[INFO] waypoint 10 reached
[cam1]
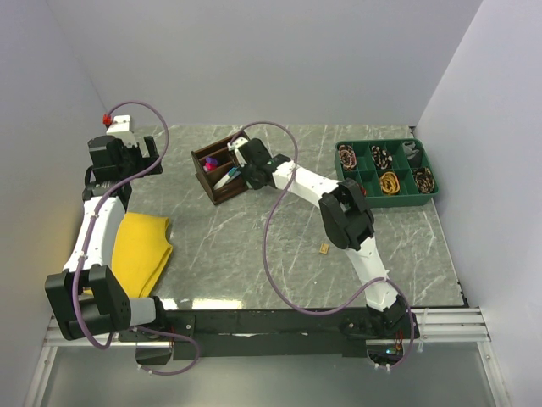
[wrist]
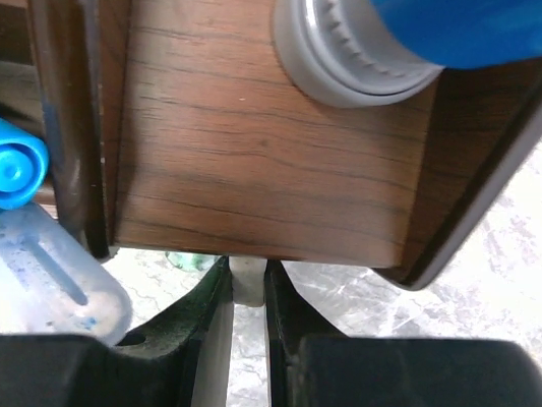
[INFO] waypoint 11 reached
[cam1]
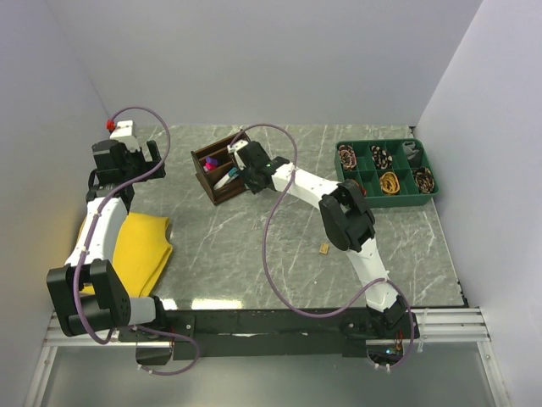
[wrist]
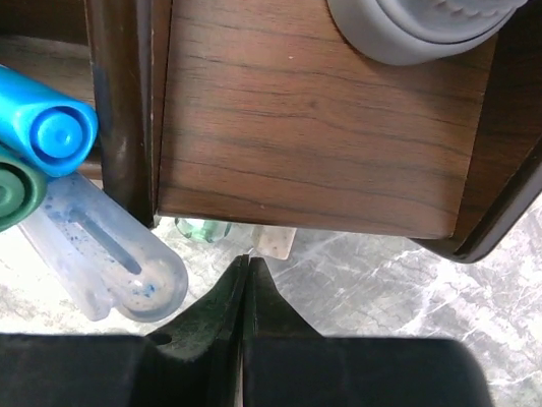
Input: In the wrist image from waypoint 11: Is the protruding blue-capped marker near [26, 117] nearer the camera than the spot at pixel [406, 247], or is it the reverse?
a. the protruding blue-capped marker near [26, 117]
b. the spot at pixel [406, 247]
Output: a
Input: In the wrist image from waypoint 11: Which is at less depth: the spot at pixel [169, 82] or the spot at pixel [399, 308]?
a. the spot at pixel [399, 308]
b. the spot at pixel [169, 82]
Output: b
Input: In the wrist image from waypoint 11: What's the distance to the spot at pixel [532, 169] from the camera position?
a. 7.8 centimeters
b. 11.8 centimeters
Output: a
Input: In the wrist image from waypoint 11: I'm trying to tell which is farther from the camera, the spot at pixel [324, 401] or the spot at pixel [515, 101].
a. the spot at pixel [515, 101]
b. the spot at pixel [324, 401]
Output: a
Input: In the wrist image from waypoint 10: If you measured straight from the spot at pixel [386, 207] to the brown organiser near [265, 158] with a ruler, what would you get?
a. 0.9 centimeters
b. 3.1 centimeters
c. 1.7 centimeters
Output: b
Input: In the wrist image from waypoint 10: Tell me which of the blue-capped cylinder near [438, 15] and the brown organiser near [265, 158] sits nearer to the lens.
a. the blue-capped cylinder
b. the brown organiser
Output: a
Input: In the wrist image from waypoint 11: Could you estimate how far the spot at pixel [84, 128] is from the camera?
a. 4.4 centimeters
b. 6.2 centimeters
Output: b
